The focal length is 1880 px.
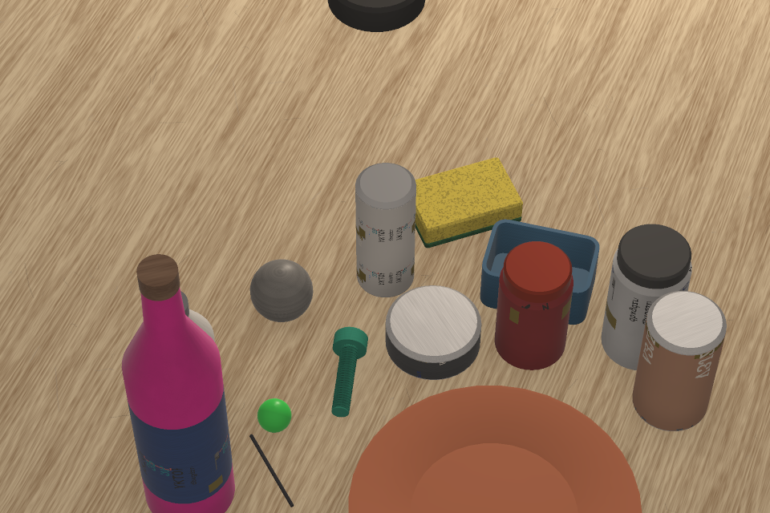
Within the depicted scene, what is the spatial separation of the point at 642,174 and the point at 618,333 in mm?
235

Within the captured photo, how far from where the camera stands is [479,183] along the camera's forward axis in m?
1.770

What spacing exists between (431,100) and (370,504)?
47.9cm

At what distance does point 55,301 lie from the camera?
171.6 cm

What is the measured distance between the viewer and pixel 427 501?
1.580m

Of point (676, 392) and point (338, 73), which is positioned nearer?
point (676, 392)

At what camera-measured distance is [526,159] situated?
1825 millimetres

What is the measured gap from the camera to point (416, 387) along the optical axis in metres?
1.658

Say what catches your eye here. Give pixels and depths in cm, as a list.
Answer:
- sponge [464,202]: 175.6 cm
- can [385,229]: 163.8 cm

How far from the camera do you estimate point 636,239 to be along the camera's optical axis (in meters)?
1.591

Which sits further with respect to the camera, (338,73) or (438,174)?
(338,73)

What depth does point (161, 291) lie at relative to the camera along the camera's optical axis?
1352mm

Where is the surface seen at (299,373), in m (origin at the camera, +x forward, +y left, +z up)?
(1.667, 0.076, -0.104)

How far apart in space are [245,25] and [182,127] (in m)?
0.153

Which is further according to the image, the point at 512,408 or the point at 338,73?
the point at 338,73

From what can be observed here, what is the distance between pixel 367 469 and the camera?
158.7 cm

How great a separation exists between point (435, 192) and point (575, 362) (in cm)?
21.6

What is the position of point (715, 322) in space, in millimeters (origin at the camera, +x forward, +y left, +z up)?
(1551, -273, -55)
